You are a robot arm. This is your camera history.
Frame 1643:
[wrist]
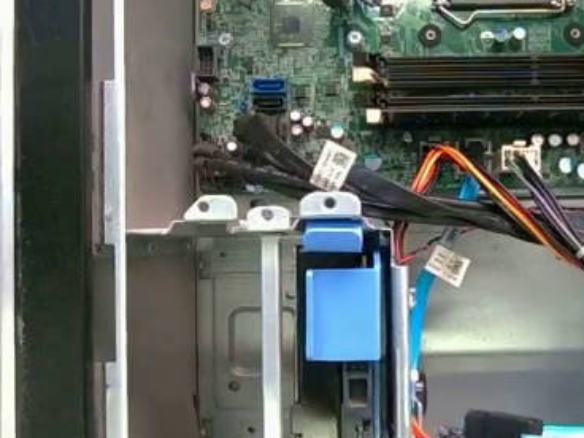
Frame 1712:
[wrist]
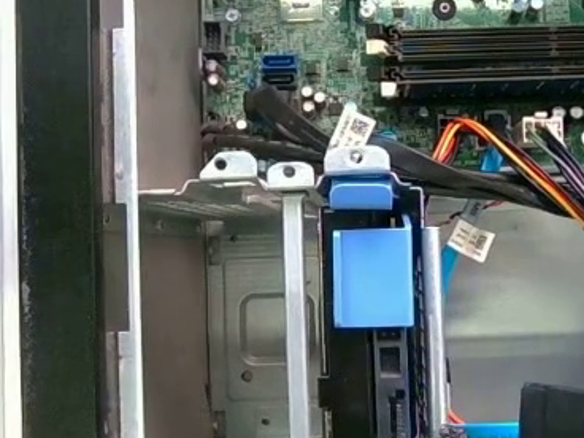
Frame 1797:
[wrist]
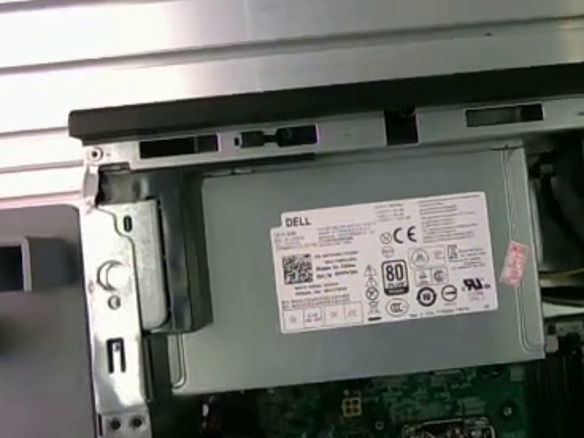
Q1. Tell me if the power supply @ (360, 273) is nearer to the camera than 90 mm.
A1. Nope.

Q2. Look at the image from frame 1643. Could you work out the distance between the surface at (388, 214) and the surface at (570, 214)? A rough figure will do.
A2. 118 mm.

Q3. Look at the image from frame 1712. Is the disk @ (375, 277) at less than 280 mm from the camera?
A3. Yep.

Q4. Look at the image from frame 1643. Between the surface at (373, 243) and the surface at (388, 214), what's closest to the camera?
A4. The surface at (373, 243).

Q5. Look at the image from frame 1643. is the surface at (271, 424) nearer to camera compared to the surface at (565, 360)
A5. Yep.

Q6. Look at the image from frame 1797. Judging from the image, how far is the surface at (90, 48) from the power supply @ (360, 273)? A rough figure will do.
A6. 259 mm.

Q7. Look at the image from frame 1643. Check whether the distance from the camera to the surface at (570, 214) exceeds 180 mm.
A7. Yep.

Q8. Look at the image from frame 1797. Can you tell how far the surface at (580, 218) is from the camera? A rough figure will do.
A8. 356 mm.

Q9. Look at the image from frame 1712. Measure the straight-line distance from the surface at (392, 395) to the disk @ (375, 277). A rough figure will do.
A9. 33 mm.

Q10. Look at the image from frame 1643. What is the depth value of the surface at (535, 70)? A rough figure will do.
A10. 303 mm.

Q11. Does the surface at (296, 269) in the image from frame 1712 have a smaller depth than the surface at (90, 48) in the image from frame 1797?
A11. Yep.

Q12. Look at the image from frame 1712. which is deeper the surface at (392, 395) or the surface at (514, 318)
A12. The surface at (514, 318).

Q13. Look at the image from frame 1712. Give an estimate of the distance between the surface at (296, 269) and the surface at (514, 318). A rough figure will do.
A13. 184 mm.

